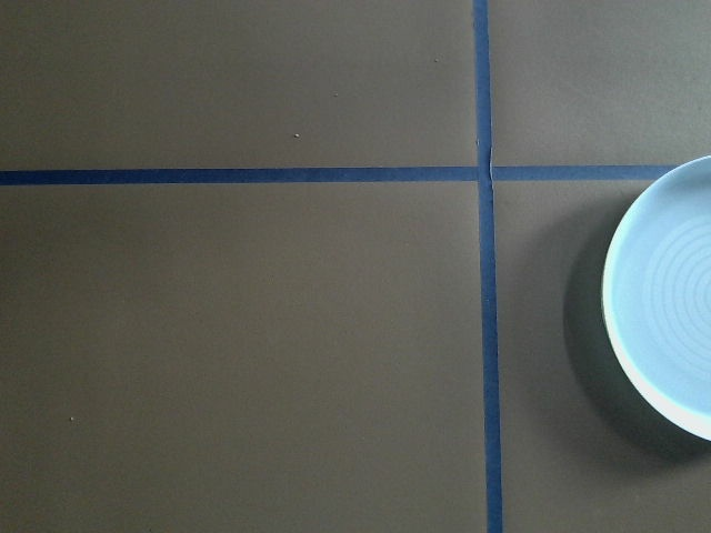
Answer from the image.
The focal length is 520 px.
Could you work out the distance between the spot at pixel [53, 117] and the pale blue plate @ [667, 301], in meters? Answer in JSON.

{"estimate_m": 0.430}

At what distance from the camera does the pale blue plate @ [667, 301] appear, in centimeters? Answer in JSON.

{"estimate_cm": 34.3}

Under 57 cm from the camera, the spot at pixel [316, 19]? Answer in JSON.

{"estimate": true}

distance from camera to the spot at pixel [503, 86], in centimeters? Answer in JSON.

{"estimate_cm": 35.9}

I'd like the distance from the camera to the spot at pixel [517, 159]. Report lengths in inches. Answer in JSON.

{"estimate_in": 14.0}

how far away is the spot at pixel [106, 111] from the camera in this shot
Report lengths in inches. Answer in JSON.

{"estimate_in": 14.1}

